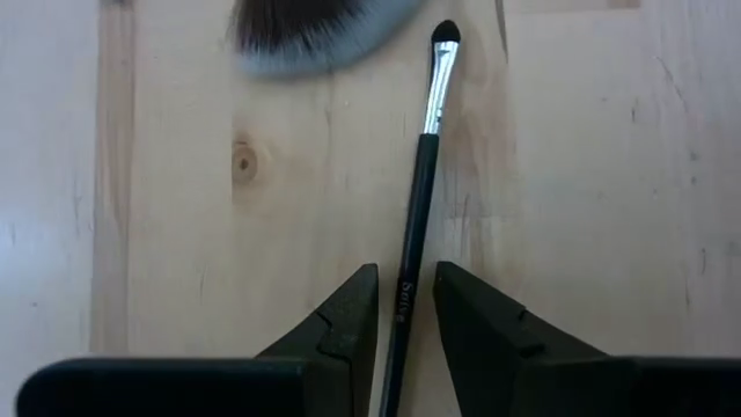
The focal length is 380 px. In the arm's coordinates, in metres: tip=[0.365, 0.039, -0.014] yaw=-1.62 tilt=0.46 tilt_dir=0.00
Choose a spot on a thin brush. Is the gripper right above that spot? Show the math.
Thin brush: pixel (417, 187)
Where the gripper would land: (408, 277)
Gap right in the image ≈ 0.003 m
Gap up in the image ≈ 0.027 m
Image right, in the arm's axes = (cos(yaw), sin(yaw)) = (cos(-1.62), sin(-1.62)) = (-0.049, -0.999)
Image up, in the arm's axes = (-sin(yaw), cos(yaw)) = (0.999, -0.049)
Move = gap right * image right + gap up * image up = 0.003 * (-0.049, -0.999) + 0.027 * (0.999, -0.049) = (0.027, -0.004) m
Goal = tip + move = (0.365, 0.039) + (0.027, -0.004) = (0.392, 0.035) m
Distance to move = sqrt(0.027^2 + (-0.004)^2) = 0.027 m
Lined up (within 0.02 m)? 0.027 >= 0.02, so no
